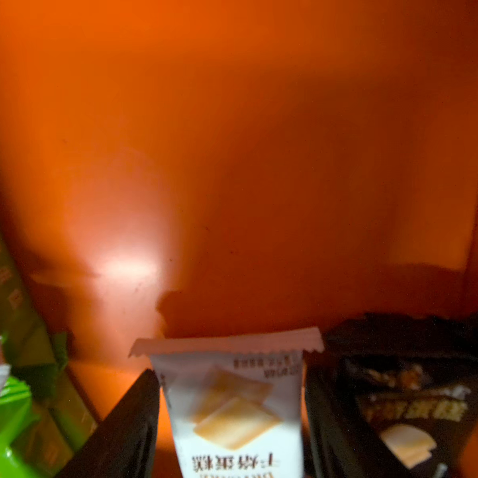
**Question:** Report the white packet seen at (230,381)'s offset above or below the gripper's aim line in the gripper's frame. (Unit: millimeters) No need to be exact. Answer in a sentence.
**Answer:** On the wrist cam picture, the white packet seen at (230,381) is away from where the fingers aim, vertically, by 13 mm up.

**Question:** How far must the arm move sideways so the gripper is aligned with the green packet seen at (25,344), in millimeters? No need to be exact. Answer in a sentence.
**Answer:** Measured left/right from the fingertips, the green packet seen at (25,344) sits 61 mm left.

